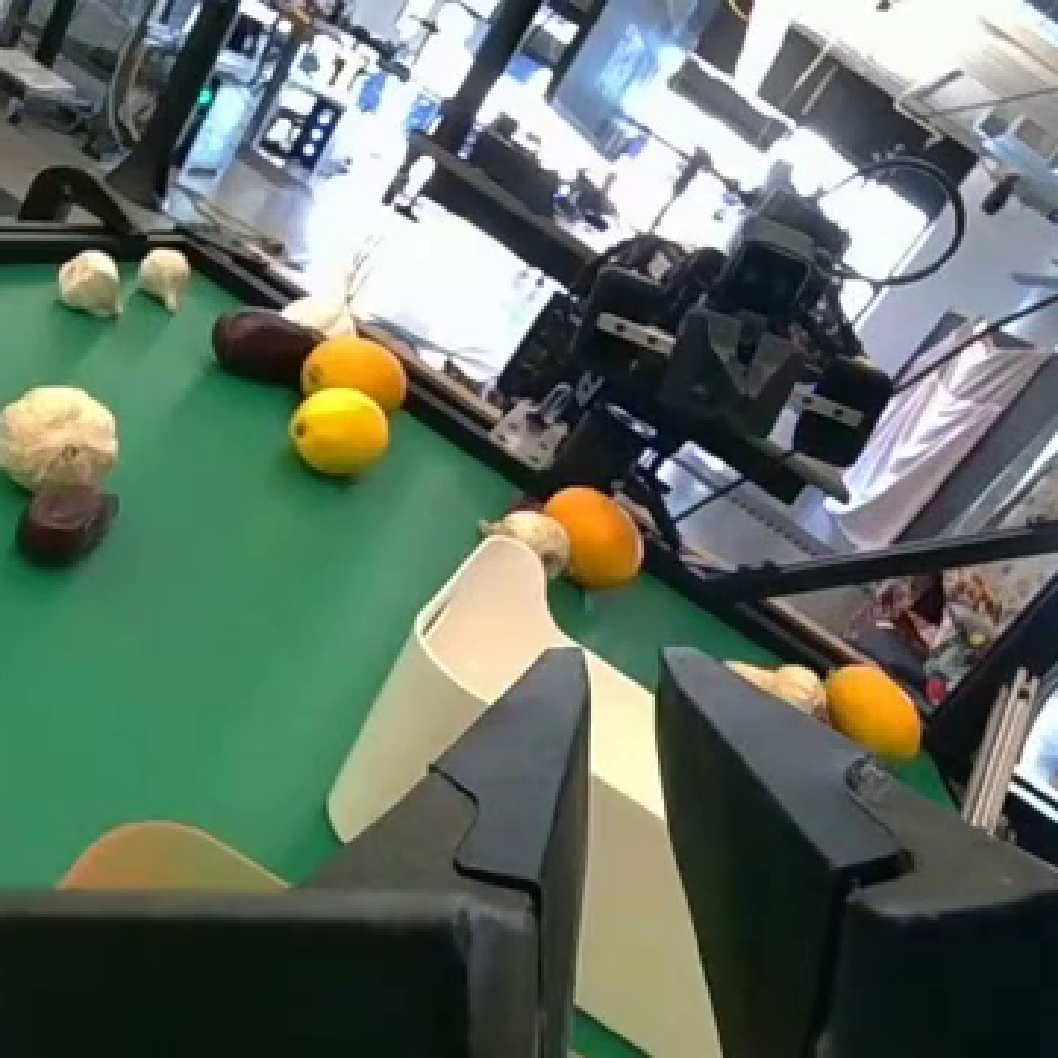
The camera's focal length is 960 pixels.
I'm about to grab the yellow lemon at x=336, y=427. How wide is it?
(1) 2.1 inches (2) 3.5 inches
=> 1
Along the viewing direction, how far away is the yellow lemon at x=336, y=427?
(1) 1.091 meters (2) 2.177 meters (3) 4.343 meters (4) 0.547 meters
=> 4
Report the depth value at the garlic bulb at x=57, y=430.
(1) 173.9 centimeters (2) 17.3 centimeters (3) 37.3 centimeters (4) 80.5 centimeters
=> 3
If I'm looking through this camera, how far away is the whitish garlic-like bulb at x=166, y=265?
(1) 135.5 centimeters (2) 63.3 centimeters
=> 2
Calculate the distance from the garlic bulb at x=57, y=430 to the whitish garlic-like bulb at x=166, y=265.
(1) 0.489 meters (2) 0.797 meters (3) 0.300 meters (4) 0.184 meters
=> 3
